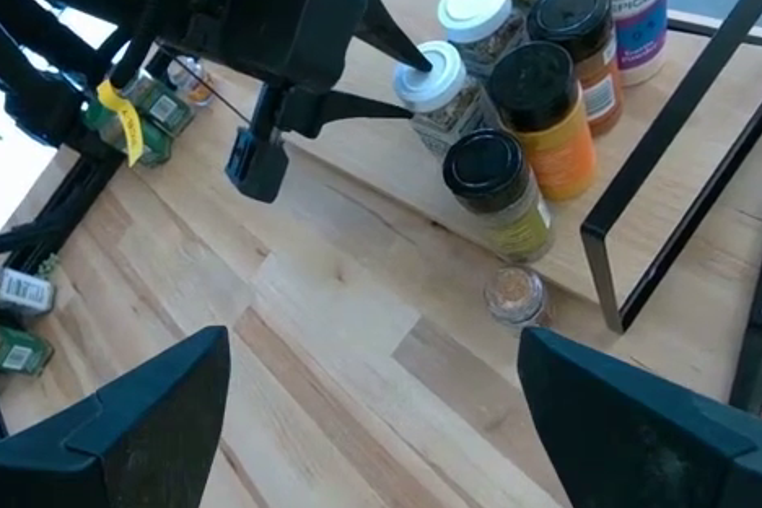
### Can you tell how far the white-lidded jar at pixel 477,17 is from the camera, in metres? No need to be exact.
0.32

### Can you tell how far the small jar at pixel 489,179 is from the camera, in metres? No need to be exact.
0.28

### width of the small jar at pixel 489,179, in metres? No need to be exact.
0.04

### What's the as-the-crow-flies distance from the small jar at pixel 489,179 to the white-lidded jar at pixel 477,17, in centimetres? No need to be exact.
11

